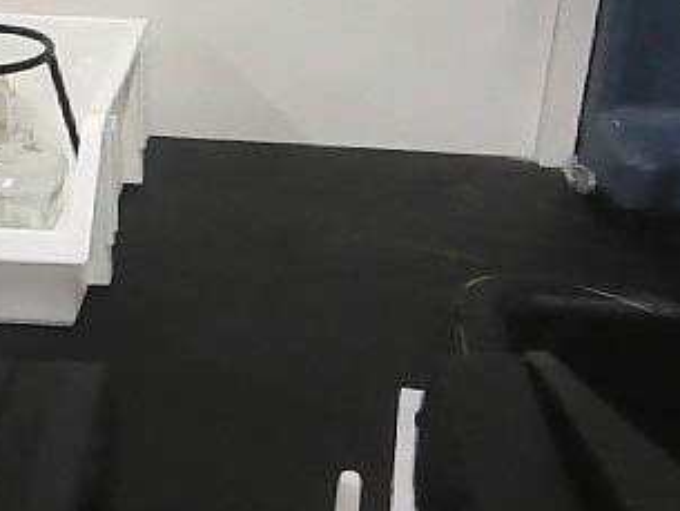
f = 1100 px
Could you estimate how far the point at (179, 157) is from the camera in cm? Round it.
80 cm.
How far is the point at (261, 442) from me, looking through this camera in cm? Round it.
53 cm.
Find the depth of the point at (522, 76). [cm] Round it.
81 cm.
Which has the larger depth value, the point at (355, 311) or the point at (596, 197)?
The point at (596, 197).
